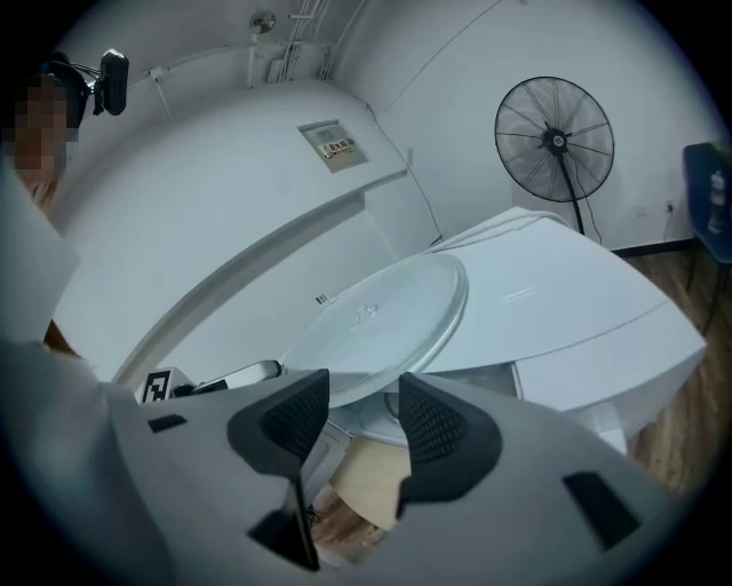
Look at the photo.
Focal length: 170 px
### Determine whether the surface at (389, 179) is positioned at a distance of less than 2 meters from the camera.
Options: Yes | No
Yes

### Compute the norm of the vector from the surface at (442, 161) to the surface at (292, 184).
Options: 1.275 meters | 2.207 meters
1.275 meters

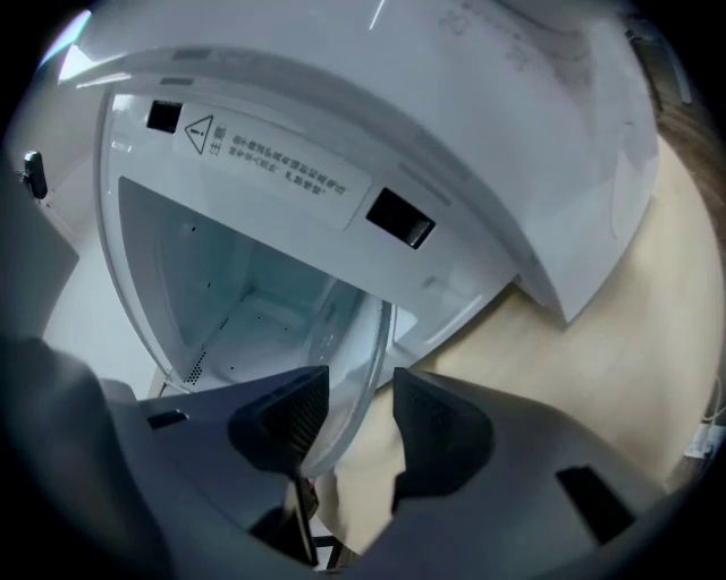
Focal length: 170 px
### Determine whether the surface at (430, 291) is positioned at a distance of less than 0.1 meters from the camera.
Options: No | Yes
Yes

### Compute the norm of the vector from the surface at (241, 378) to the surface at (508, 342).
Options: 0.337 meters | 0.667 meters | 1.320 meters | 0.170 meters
0.337 meters

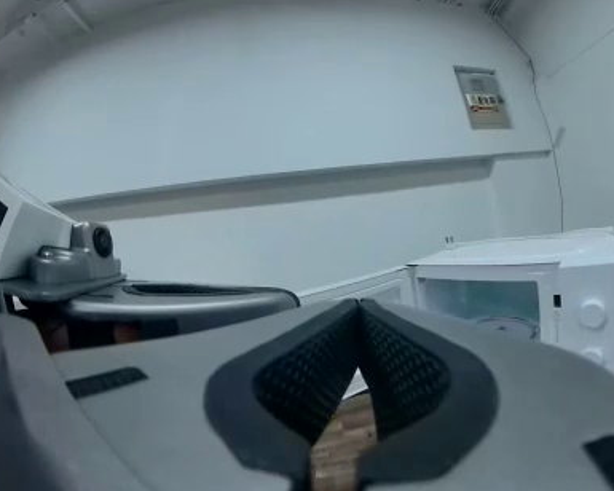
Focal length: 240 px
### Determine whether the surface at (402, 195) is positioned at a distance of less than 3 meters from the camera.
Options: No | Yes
Yes

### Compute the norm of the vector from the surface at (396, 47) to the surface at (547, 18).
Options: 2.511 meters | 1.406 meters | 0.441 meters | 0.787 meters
1.406 meters

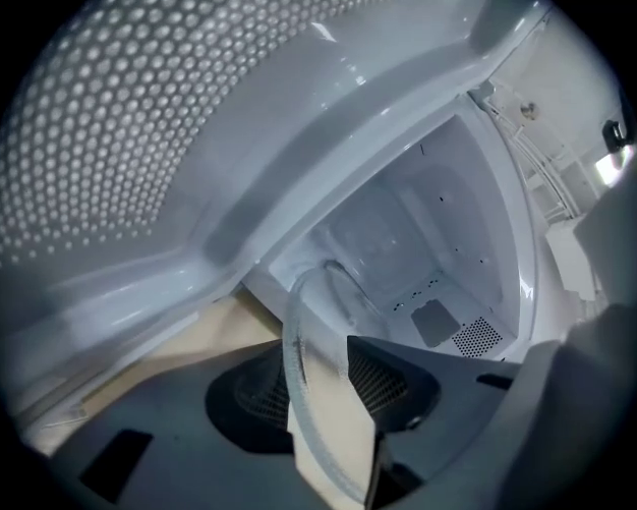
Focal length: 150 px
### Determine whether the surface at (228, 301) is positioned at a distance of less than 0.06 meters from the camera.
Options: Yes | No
No

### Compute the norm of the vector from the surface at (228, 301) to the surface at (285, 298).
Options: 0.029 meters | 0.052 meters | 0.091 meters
0.052 meters

